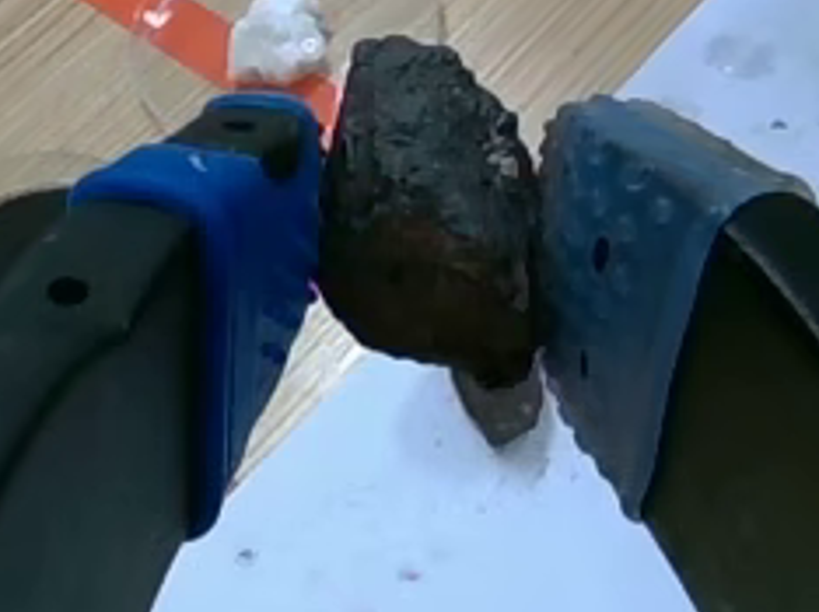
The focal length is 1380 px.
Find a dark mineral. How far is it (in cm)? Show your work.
Location: (432, 201)
Edge pixels: (323, 216), (537, 216)
Span in pixels = 537 − 323 = 214 px
Real span ≈ 2.0 cm
Depth = focal length × real span ÷ span in pixels = 1380 × 2.0 ÷ 214 = 12.9 cm
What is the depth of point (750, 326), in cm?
10.4
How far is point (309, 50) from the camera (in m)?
0.389
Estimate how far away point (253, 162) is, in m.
0.122
